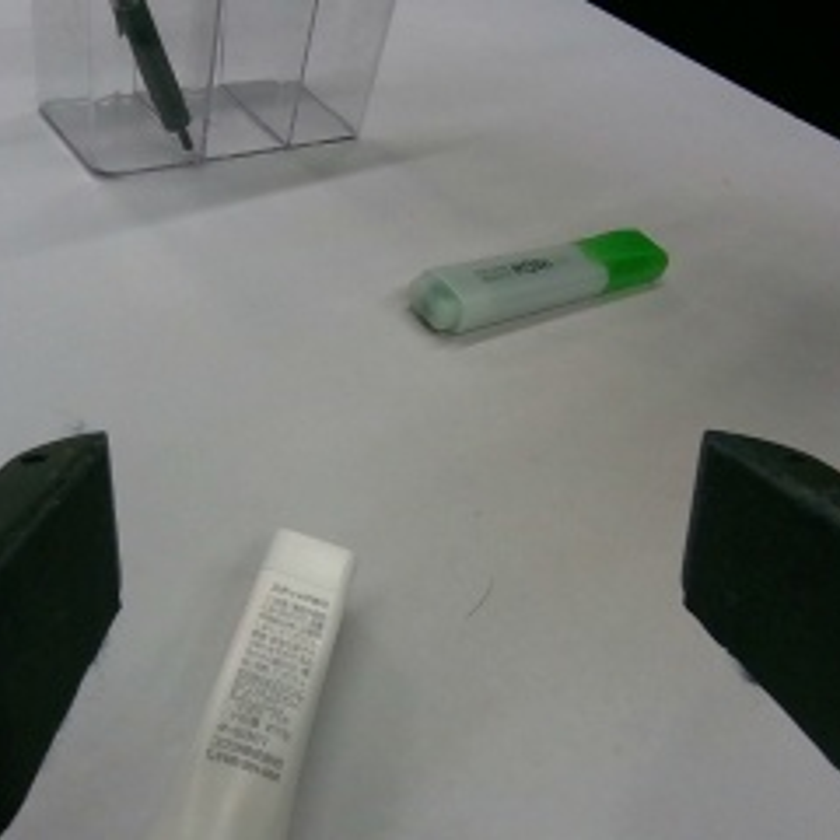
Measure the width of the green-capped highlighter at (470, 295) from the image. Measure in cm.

2.2 centimeters.

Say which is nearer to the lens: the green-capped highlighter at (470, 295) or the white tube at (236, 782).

The white tube.

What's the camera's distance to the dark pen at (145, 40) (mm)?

248 millimeters.

